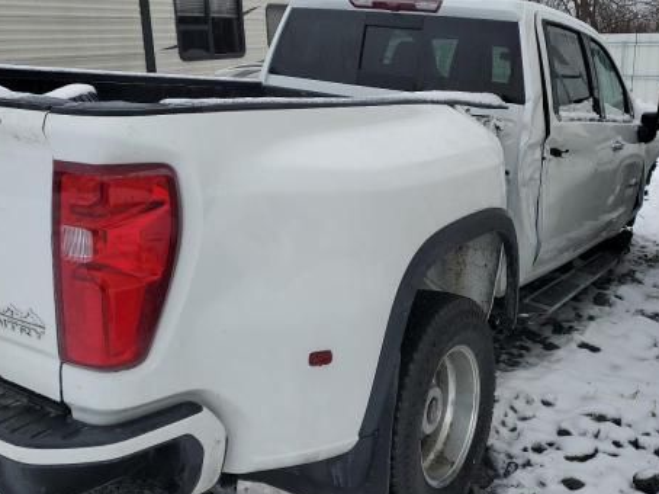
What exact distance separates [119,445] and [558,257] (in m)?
3.18

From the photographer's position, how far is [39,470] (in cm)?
171

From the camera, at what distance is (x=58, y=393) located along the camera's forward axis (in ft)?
5.85

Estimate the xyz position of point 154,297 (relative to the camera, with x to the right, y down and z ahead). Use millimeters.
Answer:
(-381, 110, 1736)

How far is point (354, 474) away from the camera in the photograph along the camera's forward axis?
2.27m

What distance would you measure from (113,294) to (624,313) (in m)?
3.89

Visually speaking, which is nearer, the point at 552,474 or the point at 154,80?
the point at 552,474

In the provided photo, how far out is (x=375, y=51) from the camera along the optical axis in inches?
160

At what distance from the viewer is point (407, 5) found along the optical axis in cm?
391

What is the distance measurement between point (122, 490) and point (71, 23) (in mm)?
8167

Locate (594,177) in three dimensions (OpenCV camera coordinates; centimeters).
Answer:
(155, -40, 448)

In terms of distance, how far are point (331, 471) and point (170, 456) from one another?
23.7 inches

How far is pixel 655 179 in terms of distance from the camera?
9.08 m

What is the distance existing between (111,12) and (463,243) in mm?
7778

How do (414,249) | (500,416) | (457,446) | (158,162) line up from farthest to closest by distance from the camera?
1. (500,416)
2. (457,446)
3. (414,249)
4. (158,162)

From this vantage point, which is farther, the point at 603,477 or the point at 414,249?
the point at 603,477

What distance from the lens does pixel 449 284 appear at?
313 centimetres

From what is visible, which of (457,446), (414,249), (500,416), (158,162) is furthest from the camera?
(500,416)

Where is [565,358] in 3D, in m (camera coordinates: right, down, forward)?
(1.28, 0.60, 4.15)

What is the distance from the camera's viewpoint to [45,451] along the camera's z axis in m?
1.70

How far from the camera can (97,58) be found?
938cm

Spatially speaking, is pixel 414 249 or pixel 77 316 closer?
pixel 77 316

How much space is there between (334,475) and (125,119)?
3.97 ft
